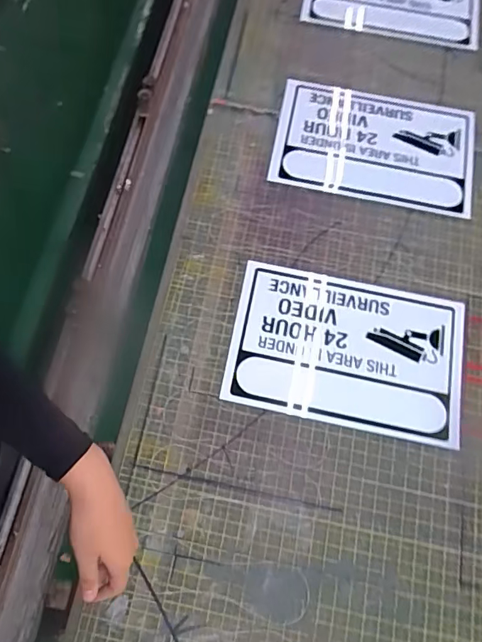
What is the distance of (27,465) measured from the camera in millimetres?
536

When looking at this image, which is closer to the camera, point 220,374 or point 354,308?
point 220,374

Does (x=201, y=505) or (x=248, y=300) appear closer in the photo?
(x=201, y=505)

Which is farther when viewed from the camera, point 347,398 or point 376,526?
point 347,398

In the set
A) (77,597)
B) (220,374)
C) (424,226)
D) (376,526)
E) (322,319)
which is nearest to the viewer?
(77,597)

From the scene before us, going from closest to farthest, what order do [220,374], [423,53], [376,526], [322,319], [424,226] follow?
[376,526], [220,374], [322,319], [424,226], [423,53]

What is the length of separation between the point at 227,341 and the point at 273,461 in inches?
7.93

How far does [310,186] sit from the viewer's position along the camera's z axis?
903 mm

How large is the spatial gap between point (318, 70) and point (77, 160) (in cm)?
124.8

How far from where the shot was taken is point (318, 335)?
0.748 metres

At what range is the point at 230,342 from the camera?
2.356 ft

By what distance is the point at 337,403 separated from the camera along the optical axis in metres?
0.693

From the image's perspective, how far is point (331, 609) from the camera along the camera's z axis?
54.3cm

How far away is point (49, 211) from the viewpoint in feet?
6.718

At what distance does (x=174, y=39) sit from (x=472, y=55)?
57.1 centimetres

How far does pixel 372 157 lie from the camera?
0.941 meters

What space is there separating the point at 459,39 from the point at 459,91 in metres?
0.141

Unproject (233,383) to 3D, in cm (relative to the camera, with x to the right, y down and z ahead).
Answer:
(-1.5, 10.4, 68.8)

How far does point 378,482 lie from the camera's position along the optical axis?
638 millimetres

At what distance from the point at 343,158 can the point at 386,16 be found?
1.236 feet

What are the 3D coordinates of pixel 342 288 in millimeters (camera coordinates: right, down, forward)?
(156, -37, 791)

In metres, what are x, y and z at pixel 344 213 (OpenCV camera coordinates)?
(0.166, -0.165, 0.871)

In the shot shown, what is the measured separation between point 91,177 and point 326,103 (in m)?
1.241
